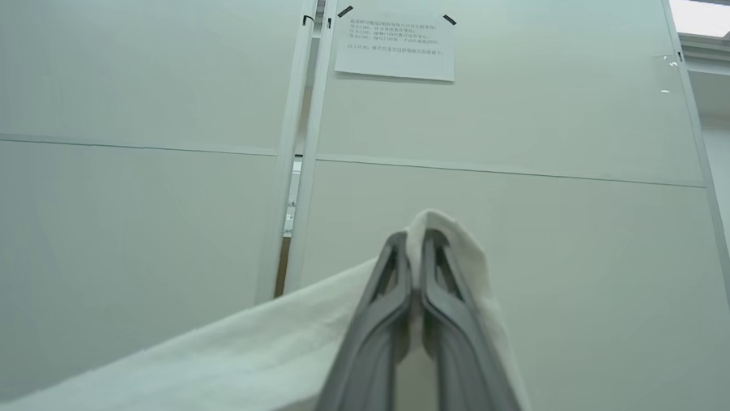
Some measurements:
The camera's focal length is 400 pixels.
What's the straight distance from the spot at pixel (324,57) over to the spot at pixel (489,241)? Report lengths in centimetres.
60.5 cm.

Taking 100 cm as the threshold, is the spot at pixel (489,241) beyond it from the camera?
No.

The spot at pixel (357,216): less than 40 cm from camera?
No.

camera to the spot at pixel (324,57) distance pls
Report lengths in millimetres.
1012 mm.

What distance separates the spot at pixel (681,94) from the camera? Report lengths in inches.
38.3 in.

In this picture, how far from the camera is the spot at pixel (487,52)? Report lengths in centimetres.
102.4 cm.

